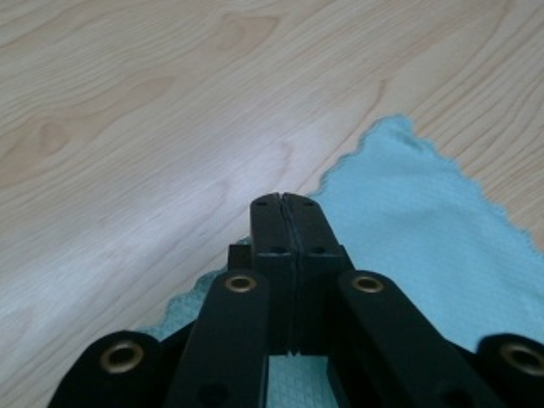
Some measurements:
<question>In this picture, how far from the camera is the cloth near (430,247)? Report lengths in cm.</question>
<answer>15.5 cm</answer>
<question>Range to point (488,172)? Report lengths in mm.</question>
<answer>176 mm</answer>
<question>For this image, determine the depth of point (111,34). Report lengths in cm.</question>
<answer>17.1 cm</answer>
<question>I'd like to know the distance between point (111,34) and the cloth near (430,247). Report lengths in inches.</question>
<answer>6.8 in</answer>
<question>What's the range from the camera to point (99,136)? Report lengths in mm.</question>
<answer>149 mm</answer>
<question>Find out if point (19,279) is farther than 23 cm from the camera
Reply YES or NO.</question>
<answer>NO</answer>
